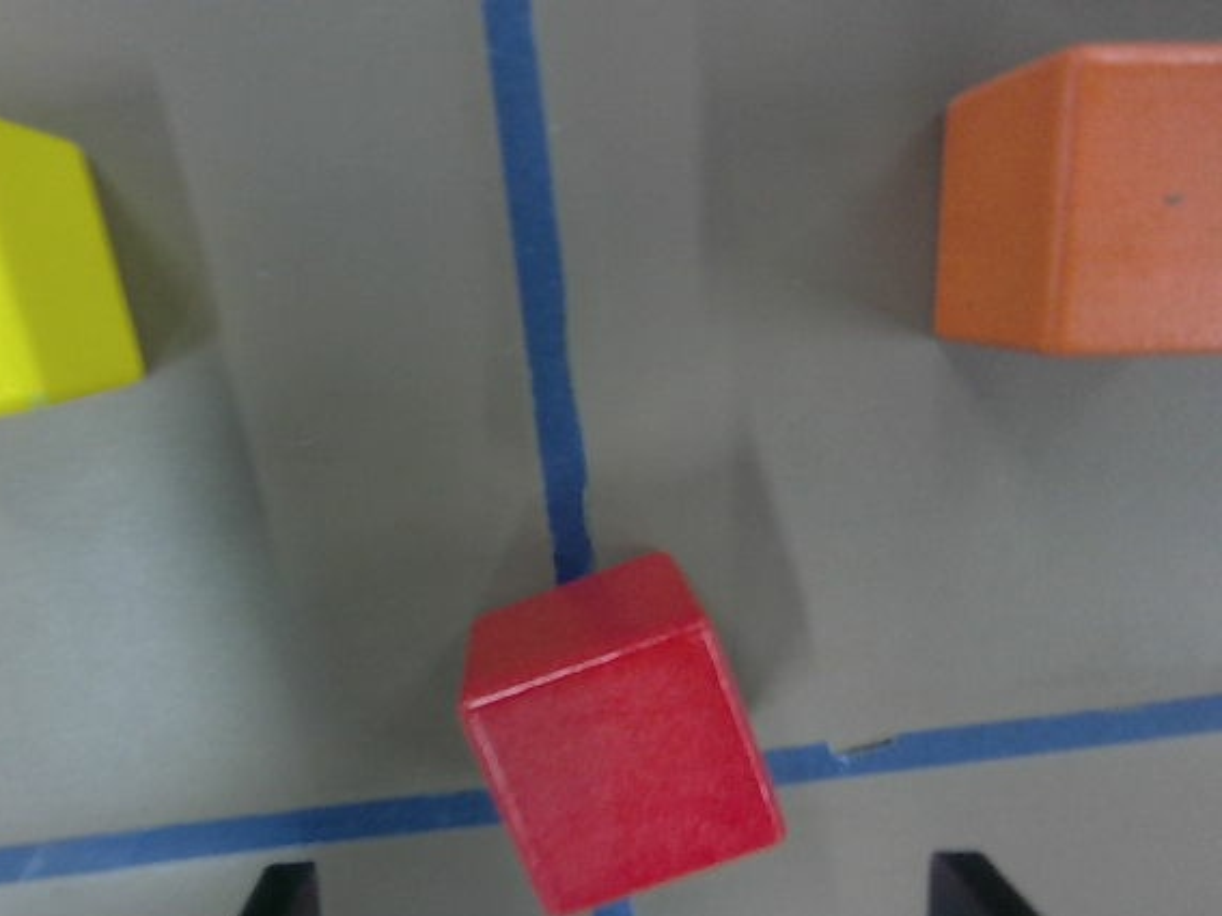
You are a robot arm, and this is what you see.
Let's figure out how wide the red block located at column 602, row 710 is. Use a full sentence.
The real width of the red block located at column 602, row 710 is roughly 5.0 centimetres.
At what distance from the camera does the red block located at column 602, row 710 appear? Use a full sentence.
The camera sees the red block located at column 602, row 710 at a depth of 18.8 centimetres.
